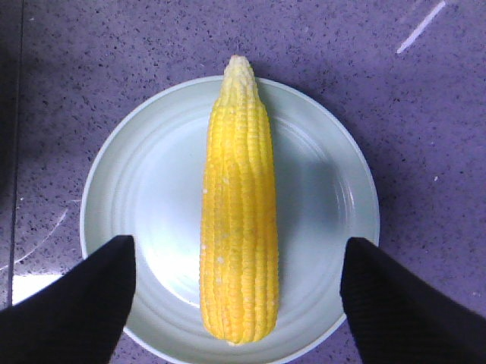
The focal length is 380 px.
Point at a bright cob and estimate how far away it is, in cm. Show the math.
Position in the image: (236, 152)
Edges: (239, 55), (239, 344)
Span in pixels = 344 - 55 = 289 px
Actual span ≈ 17.9 cm
Depth = focal length · actual span / span in pixels = 380 · 17.9 / 289 = 23.5 cm
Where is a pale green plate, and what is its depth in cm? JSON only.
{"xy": [319, 197], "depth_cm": 26.8}
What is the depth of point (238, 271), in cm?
22.2
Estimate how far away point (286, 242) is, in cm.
26.6
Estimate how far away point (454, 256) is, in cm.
27.5
